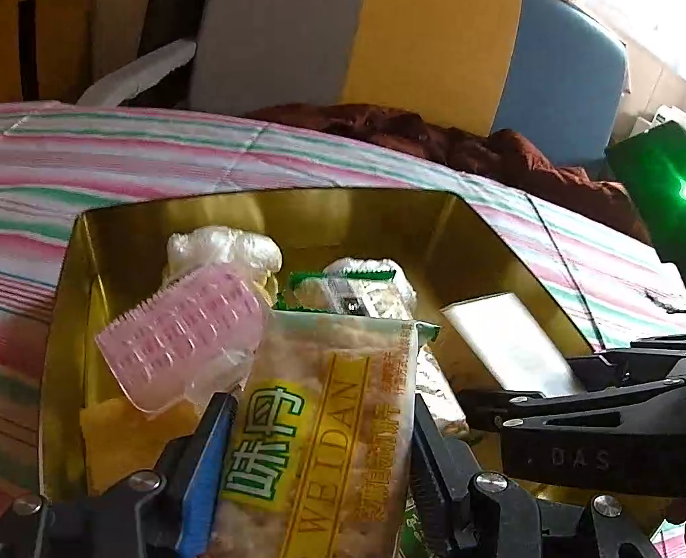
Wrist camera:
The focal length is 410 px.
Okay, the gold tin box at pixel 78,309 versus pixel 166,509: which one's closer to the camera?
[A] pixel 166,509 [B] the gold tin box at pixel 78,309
[A] pixel 166,509
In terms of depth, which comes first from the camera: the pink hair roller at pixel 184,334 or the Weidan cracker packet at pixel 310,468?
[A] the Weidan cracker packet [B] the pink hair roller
[A] the Weidan cracker packet
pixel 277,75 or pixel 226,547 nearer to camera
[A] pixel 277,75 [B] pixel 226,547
[B] pixel 226,547
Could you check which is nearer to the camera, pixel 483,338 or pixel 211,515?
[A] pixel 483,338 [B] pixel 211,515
[B] pixel 211,515
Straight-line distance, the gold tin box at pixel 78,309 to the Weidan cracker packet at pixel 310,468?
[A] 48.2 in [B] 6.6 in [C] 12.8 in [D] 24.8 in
[B] 6.6 in
